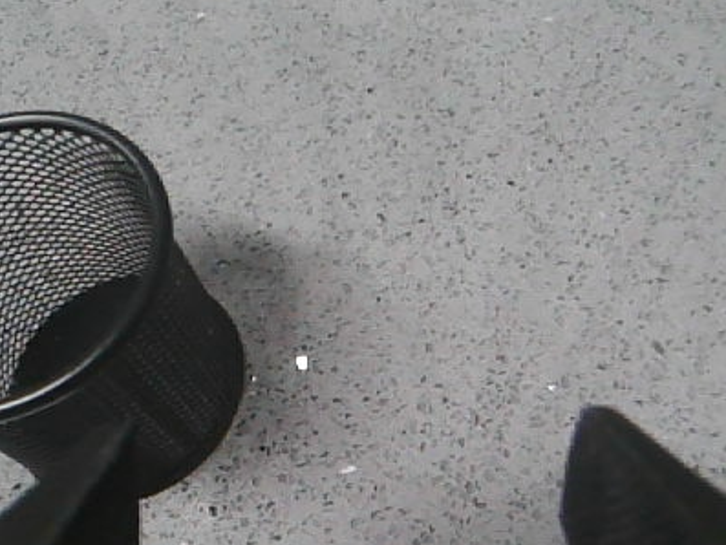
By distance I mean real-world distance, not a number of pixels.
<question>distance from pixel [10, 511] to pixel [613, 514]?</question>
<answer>0.063 meters</answer>
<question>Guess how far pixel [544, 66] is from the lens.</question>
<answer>0.359 meters</answer>
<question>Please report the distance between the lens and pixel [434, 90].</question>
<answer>0.359 meters</answer>
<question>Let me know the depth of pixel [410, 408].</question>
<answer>0.298 meters</answer>
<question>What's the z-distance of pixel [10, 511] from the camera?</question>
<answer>0.092 meters</answer>
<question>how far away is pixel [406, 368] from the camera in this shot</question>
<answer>0.305 meters</answer>
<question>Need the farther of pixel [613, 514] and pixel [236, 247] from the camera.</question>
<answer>Pixel [236, 247]</answer>
